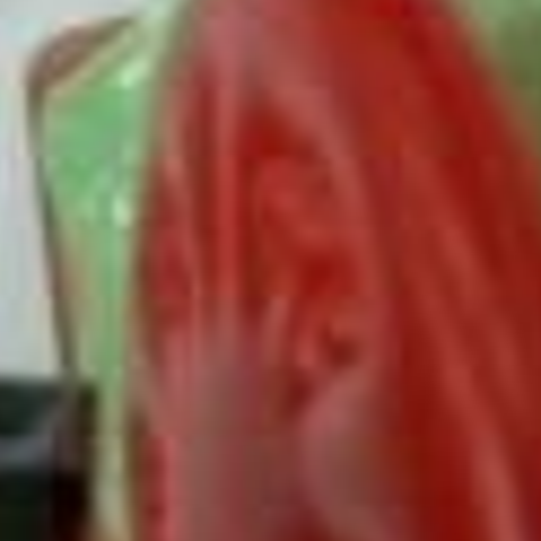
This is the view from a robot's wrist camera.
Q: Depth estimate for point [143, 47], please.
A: Approximately 10.7 centimeters.
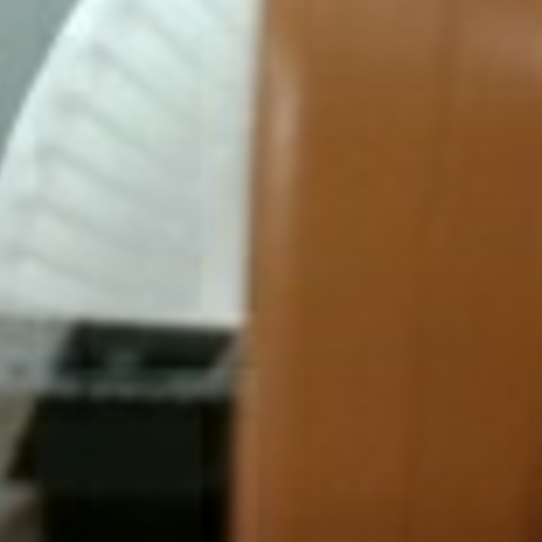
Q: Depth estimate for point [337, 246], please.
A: Approximately 4.2 centimeters.
